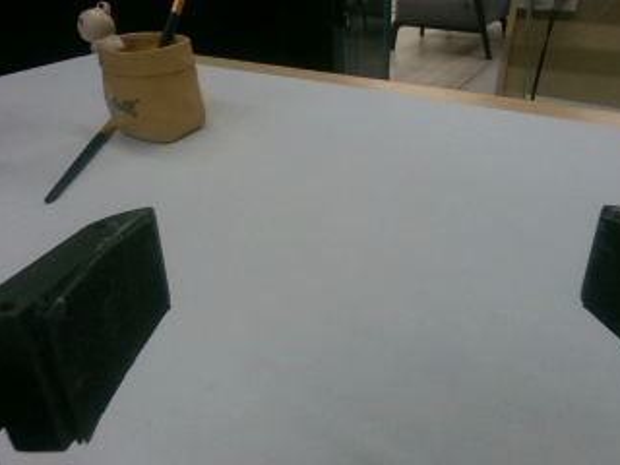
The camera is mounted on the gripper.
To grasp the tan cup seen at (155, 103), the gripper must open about 7.9cm.
